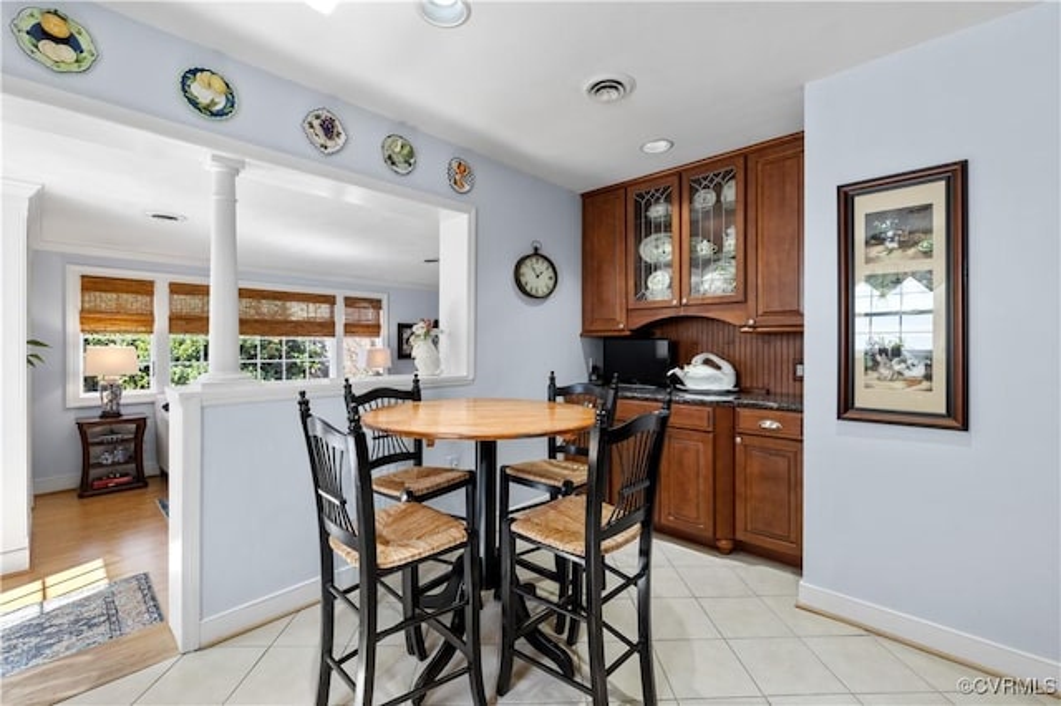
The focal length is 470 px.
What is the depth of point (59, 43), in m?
1.577
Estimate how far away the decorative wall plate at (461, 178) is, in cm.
284.0
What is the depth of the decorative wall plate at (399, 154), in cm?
253.1
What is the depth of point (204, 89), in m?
1.901
